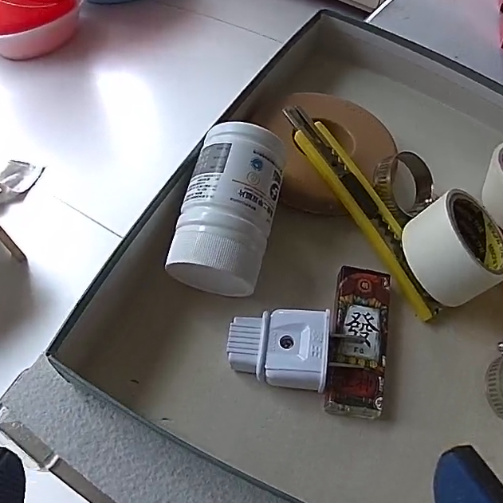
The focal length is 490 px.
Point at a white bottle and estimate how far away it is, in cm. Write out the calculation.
Location: (229, 206)
Opposite edges: (206, 292), (251, 124)
Span in pixels = √((251 − 206)² + (292 − 124)²) = 174 px
Physical span ≈ 7.5 cm
Depth = focal length × physical span ÷ span in pixels = 490 × 7.5 ÷ 174 = 21.1 cm
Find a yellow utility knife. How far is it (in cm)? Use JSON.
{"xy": [361, 213], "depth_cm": 22.1}
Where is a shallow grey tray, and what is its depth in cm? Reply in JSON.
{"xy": [188, 379], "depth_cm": 20.6}
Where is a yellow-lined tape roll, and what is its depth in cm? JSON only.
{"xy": [452, 245], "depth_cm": 18.9}
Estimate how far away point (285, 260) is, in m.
0.231
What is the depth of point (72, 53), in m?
1.136
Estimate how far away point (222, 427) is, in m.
0.198
